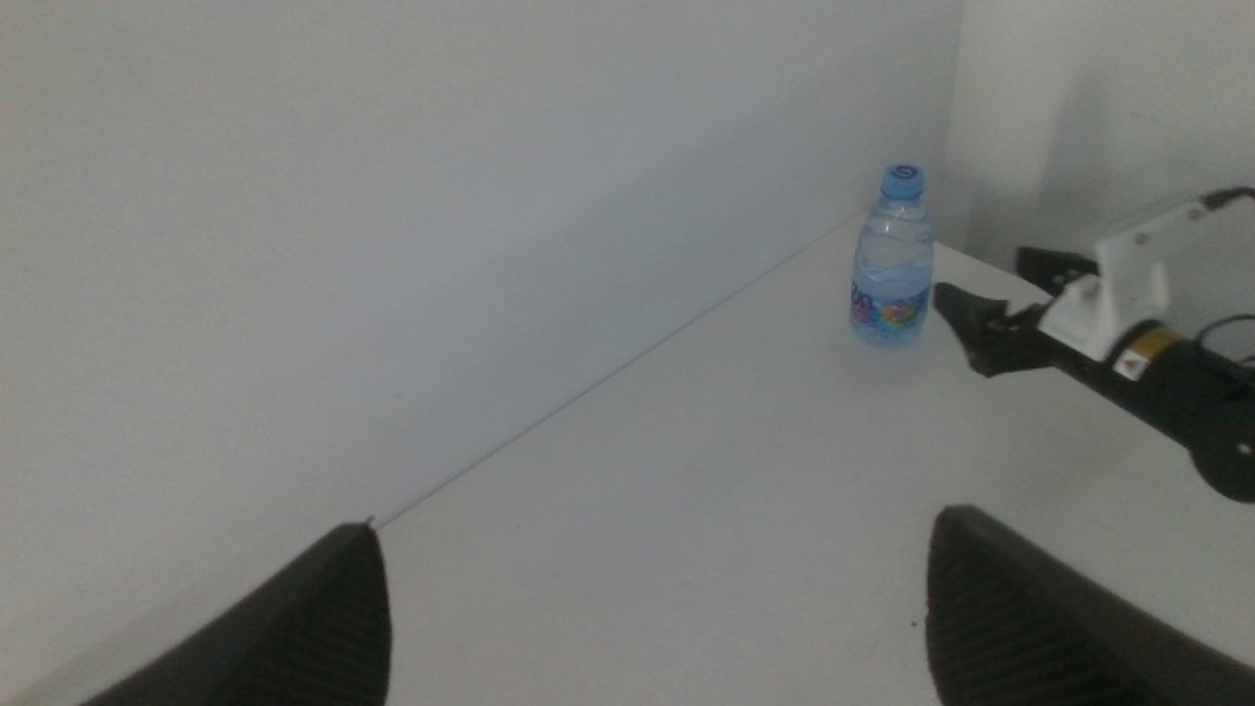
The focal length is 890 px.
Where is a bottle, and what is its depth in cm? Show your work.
Position in the image: (891, 287)
Edge pixels: (857, 252), (933, 259)
Apparent size = sqrt((933 - 857)^2 + (259 - 252)^2) = 76 px
Actual size: about 6.2 cm
Depth = focal length * actual size / apparent size = 890 * 6.2 / 76 = 72.6 cm
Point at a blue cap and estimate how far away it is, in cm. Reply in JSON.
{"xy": [904, 175], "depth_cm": 69.9}
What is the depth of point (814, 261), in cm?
90.5
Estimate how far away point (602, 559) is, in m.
0.670
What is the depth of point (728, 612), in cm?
62.3
